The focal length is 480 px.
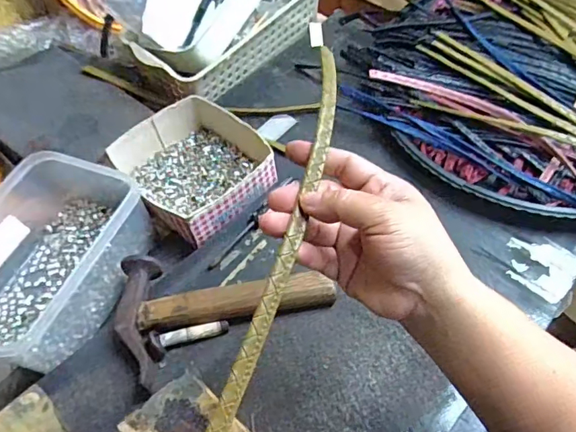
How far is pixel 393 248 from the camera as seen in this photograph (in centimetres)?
25.1

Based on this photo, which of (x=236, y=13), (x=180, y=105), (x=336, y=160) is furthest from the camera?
(x=236, y=13)

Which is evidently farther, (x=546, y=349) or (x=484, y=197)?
(x=484, y=197)

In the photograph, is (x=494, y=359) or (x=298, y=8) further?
(x=298, y=8)

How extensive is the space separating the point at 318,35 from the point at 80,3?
322 mm

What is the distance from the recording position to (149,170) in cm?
59.0

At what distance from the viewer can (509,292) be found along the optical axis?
47.6 centimetres

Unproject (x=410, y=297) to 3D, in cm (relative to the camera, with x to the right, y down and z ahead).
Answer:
(6.9, 4.6, 26.2)

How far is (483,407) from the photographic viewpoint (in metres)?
0.271

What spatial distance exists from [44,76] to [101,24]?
0.360ft

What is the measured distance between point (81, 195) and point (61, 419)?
24.4 cm

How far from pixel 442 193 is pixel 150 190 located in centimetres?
33.5

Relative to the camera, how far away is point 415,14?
2.289 feet

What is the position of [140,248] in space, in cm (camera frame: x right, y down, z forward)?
(-15.1, 3.6, 53.7)

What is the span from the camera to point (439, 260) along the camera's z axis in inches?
10.07

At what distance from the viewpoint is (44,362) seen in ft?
1.551

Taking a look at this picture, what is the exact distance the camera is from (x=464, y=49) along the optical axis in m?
0.621

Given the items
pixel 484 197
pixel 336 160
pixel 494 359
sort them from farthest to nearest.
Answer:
1. pixel 484 197
2. pixel 336 160
3. pixel 494 359

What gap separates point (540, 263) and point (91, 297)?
0.466m

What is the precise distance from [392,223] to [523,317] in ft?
0.337

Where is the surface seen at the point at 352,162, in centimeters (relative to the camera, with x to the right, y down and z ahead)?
(4.1, -3.2, 29.7)

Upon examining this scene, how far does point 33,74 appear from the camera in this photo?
69.1 centimetres

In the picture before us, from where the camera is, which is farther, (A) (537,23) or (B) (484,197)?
(A) (537,23)
